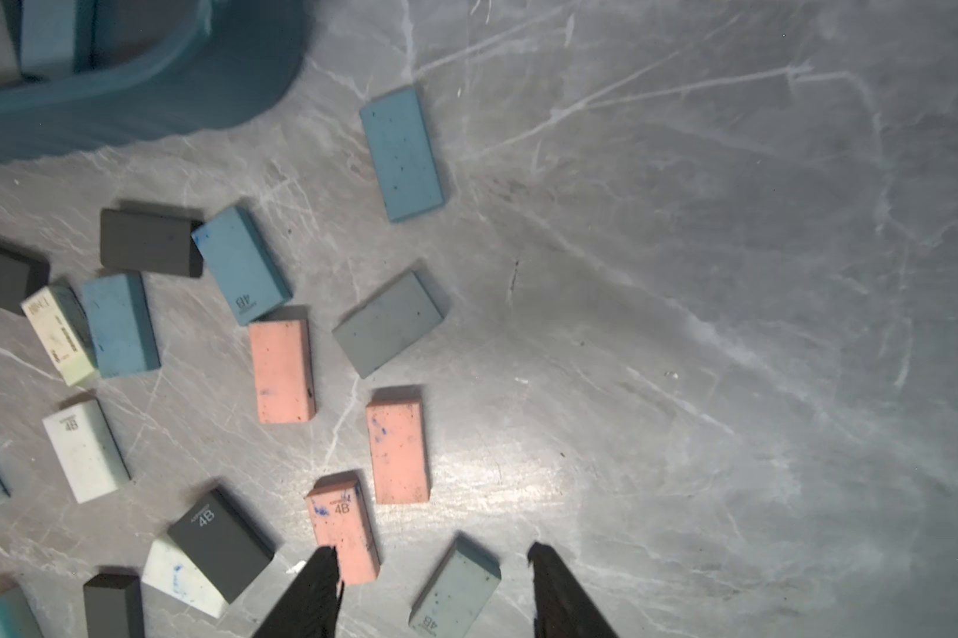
Q1. Which half, bottom or top, does the storage box located at (98, 116) occupy after the frame is given a three-quarter turn clockwise?
A. top
B. bottom
A1. B.

Q2. If the goal is to get the storage box located at (98, 116) nearer the photo's vertical midline, should I tap its left or right side?
A. right
B. left
A2. B.

